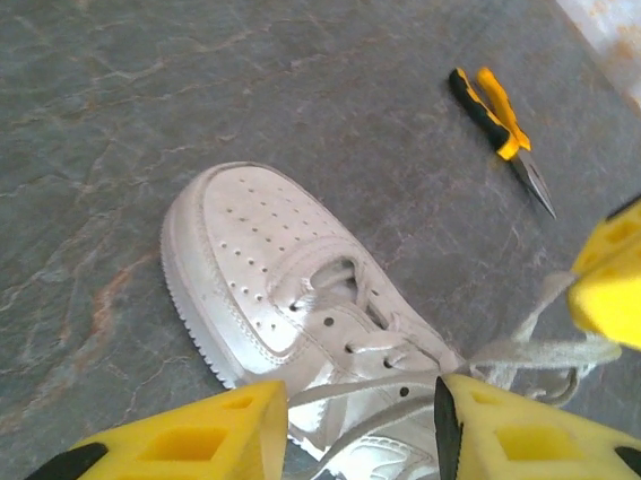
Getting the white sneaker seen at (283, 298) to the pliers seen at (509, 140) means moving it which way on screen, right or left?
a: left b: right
b: right
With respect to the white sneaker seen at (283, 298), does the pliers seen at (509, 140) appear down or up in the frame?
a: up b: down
a: up
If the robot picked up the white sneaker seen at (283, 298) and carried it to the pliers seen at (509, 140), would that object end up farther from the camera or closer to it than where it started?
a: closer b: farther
b: farther
